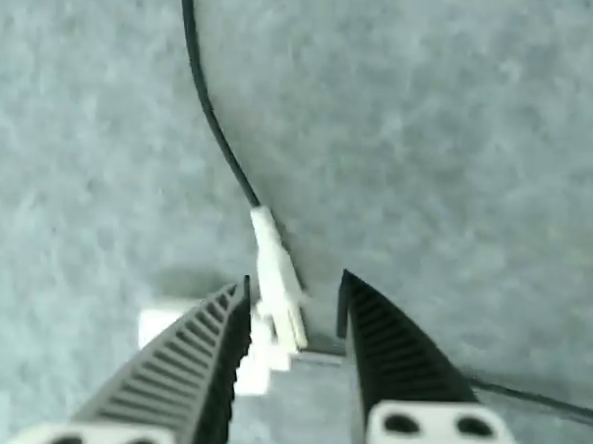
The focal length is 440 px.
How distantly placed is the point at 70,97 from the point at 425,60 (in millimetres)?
143

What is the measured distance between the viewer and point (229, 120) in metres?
0.171

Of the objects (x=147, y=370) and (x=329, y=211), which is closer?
(x=147, y=370)

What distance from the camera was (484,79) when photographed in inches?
5.80

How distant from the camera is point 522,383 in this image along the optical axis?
15.7cm

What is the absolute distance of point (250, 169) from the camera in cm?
17.2

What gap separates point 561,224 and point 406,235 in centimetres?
5.0

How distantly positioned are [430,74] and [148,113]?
0.109m

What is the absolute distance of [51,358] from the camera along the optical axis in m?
0.208

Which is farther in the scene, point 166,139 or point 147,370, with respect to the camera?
point 166,139

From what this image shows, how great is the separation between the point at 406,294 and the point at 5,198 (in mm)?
180

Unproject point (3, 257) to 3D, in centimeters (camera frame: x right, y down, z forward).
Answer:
(-13.5, 1.7, 20.7)

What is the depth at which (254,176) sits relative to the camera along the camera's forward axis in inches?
6.78

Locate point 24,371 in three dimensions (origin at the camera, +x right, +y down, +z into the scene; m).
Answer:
(-0.130, 0.072, 0.214)

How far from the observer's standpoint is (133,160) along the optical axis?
0.605 ft

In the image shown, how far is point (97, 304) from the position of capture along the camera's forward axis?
19.7cm

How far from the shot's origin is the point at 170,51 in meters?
0.174

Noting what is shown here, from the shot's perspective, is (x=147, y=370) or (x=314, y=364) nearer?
(x=147, y=370)

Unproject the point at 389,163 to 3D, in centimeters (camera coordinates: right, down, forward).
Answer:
(3.3, -2.1, 15.8)

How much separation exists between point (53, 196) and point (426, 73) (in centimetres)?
16.2

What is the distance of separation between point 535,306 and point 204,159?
5.22 inches
